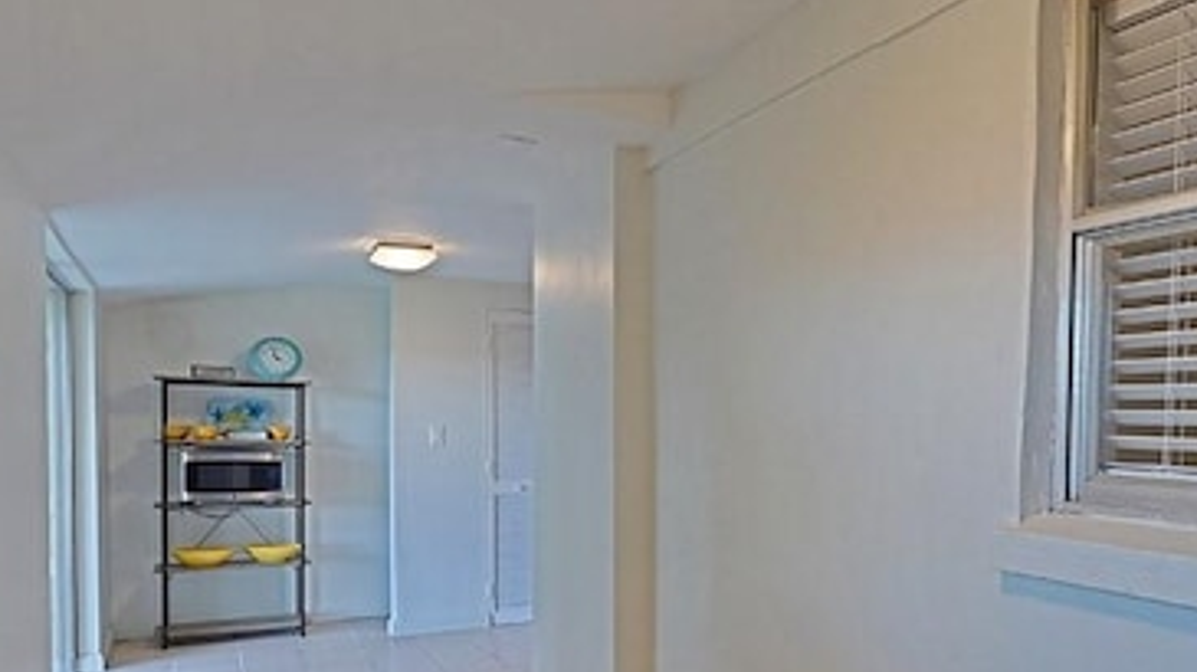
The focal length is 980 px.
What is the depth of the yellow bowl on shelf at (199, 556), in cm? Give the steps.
Opposite edges: (171, 557), (234, 557)
Physical size ≈ 37.8 cm
Size in pixels = 234 − 171 = 63 px
Depth = focal length × physical size ÷ size in pixels = 980 × 37.8 ÷ 63 = 588.0 cm
